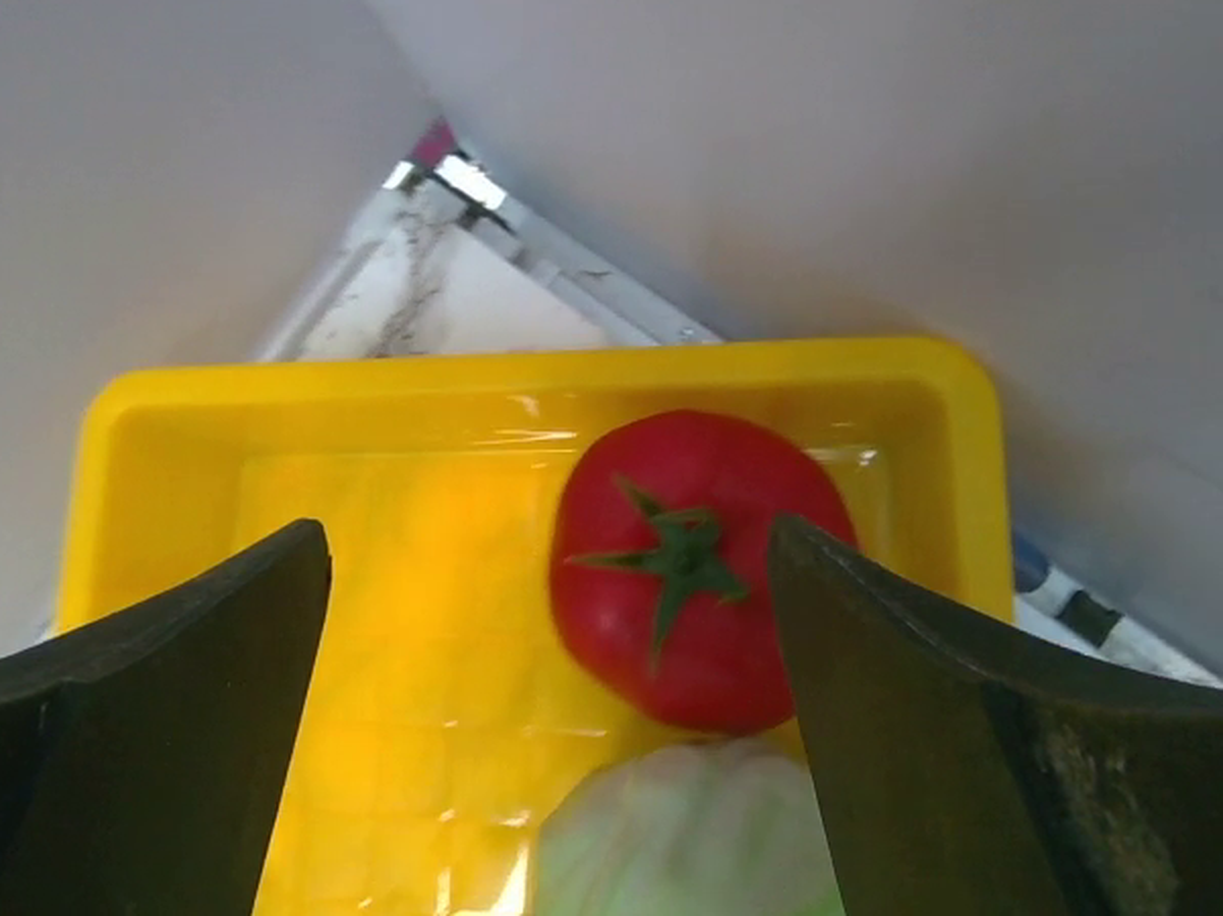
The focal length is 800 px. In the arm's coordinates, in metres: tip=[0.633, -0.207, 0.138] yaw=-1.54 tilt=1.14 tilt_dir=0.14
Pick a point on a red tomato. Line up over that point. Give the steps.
Red tomato: pixel (660, 595)
Where the gripper would land: (593, 559)
Offset right in the picture ≈ 0.015 m
Offset up in the picture ≈ -0.008 m
Picture right, in the arm's axes = (cos(yaw), sin(yaw)) = (cos(-1.54), sin(-1.54)) = (0.031, -1.000)
Picture up, in the arm's axes = (-sin(yaw), cos(yaw)) = (1.000, 0.031)
Move = offset right · picture right + offset up · picture up = 0.015 · (0.031, -1.000) + (-0.008) · (1.000, 0.031) = (-0.008, -0.015) m
Target = tip + move = (0.633, -0.207) + (-0.008, -0.015) = (0.625, -0.222) m
Distance to move = √((-0.008)² + (-0.015)²) = 0.017 m
Already lined up (within 0.02 m)? 0.017 < 0.02, so yes
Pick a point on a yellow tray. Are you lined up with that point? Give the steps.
Yellow tray: pixel (452, 723)
Where the gripper would land: (593, 559)
Offset right in the picture ≈ -0.061 m
Offset up in the picture ≈ -0.043 m
Picture right, in the arm's axes = (cos(yaw), sin(yaw)) = (cos(-1.54), sin(-1.54)) = (0.031, -1.000)
Picture up, in the arm's axes = (-sin(yaw), cos(yaw)) = (1.000, 0.031)
Move = offset right · picture right + offset up · picture up = -0.061 · (0.031, -1.000) + (-0.043) · (1.000, 0.031) = (-0.045, 0.060) m
Target = tip + move = (0.633, -0.207) + (-0.045, 0.060) = (0.588, -0.147) m
Distance to move = √((-0.045)² + 0.060²) = 0.075 m
Lined up (within 0.02 m)? 0.075 ≥ 0.02, so no
